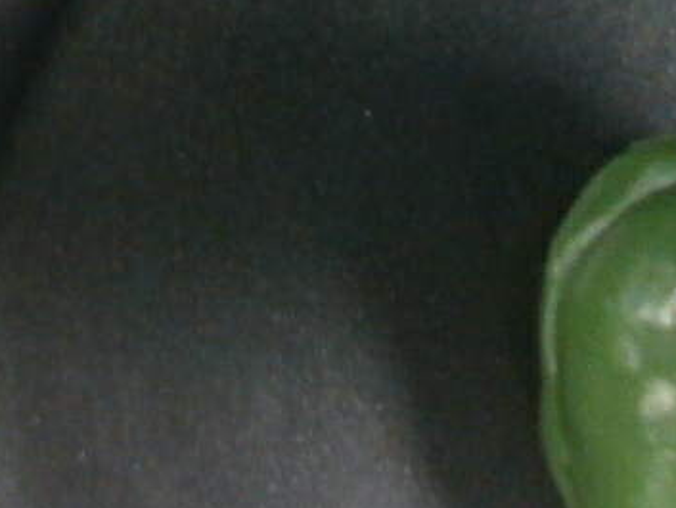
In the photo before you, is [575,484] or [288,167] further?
[288,167]

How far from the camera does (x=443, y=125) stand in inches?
5.49

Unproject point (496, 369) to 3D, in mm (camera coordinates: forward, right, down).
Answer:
(141, 19, 14)

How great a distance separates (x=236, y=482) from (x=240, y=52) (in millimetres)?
52

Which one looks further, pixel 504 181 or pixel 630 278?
pixel 504 181

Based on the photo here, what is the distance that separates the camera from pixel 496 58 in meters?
0.14

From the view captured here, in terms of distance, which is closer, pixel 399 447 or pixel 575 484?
pixel 575 484

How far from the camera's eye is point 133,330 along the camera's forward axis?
0.14m

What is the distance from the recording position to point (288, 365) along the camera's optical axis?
141 millimetres

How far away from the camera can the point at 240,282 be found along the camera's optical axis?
0.14 meters

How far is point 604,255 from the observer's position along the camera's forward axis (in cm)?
10.8

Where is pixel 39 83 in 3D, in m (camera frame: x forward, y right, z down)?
(0.138, -0.036, -0.020)

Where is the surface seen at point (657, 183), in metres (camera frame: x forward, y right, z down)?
(0.117, 0.032, -0.007)

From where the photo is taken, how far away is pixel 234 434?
0.14 m

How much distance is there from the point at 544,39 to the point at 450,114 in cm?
1.4

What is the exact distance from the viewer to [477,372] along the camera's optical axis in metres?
0.14

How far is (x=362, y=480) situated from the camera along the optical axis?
0.14m

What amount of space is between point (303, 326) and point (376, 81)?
0.03 meters

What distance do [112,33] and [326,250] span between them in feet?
0.12

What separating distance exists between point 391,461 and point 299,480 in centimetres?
1.1
